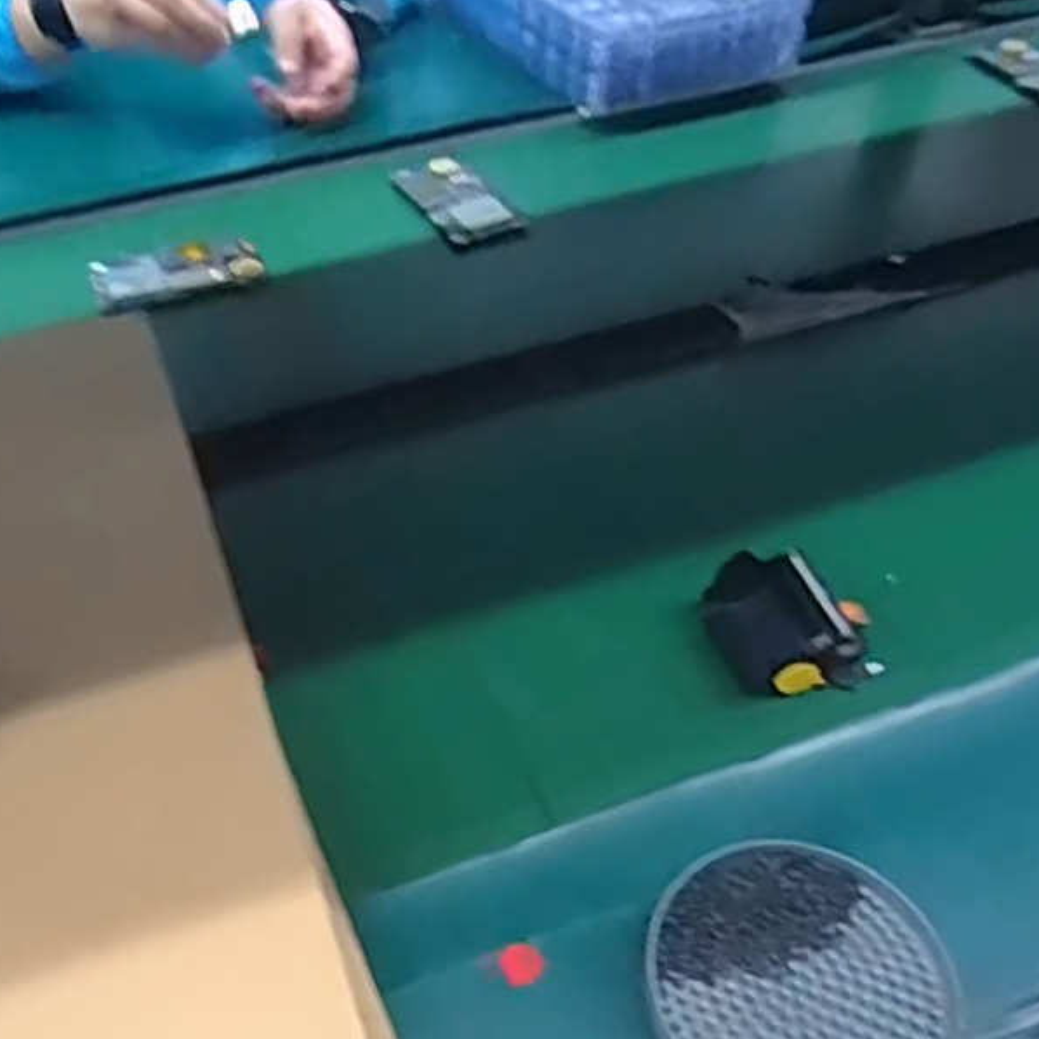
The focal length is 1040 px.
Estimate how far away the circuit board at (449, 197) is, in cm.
82.8
